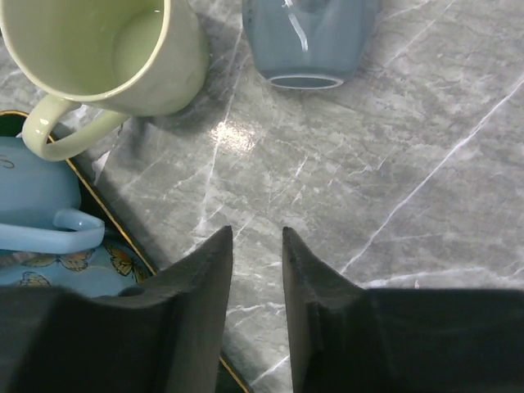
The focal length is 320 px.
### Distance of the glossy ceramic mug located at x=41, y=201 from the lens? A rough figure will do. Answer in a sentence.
The glossy ceramic mug located at x=41, y=201 sits about 21 cm away.

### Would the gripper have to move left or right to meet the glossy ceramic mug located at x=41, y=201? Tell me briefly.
Looks like left.

